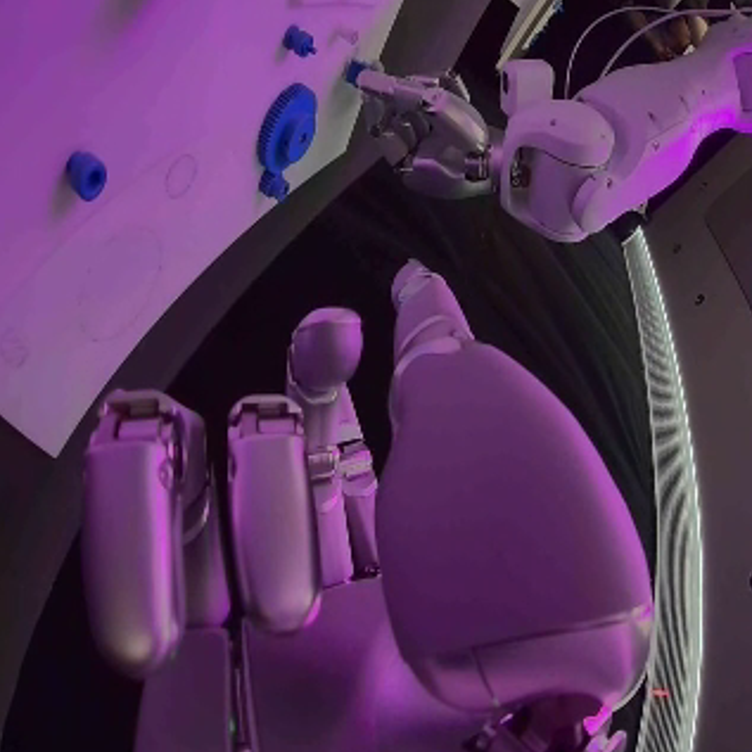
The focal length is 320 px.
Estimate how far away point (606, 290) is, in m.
1.688
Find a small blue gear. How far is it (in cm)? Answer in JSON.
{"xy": [288, 129], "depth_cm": 19.6}
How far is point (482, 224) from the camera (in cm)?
109.5
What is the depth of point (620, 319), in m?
1.664
